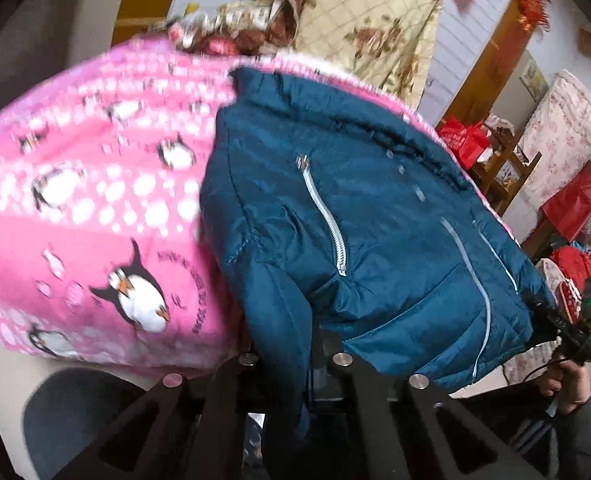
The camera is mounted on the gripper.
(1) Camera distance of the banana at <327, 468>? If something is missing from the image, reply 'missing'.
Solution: missing
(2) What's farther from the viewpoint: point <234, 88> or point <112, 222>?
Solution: point <234, 88>
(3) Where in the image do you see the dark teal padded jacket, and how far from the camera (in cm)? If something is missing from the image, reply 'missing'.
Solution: <360, 228>, 18.4 cm
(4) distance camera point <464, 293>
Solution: 17.3 cm
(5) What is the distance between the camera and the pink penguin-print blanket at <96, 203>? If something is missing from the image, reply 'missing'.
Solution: 13.2 cm
